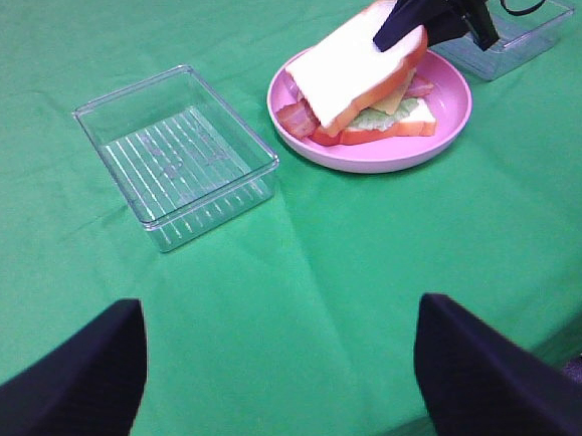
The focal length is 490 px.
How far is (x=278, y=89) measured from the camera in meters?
0.55

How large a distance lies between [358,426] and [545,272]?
0.20 meters

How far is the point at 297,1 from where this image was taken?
712 millimetres

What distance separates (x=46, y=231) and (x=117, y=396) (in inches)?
16.20

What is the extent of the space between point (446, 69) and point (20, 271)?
0.47 metres

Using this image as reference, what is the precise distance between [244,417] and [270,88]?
33.3 centimetres

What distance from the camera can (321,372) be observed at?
370 mm

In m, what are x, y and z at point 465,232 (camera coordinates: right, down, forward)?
(0.154, 0.013, 0.443)

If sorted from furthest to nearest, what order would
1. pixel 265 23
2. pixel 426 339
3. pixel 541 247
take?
1. pixel 265 23
2. pixel 541 247
3. pixel 426 339

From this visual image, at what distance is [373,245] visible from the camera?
1.434ft

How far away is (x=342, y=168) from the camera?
48.0cm

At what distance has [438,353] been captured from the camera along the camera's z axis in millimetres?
108

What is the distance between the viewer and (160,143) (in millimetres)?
533

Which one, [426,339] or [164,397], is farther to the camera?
[164,397]

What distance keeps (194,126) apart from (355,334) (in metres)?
0.29

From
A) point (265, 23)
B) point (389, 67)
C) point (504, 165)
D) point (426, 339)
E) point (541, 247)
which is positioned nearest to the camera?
point (426, 339)

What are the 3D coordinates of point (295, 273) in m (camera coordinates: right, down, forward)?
(0.003, 0.047, 0.423)

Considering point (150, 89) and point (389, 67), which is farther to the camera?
point (150, 89)

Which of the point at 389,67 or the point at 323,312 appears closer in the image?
the point at 323,312

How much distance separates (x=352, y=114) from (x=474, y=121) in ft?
0.48

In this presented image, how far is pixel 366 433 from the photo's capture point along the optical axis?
1.136 feet

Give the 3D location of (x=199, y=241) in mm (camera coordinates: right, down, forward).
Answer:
(-83, 21, 448)

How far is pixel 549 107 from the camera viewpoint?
0.54m
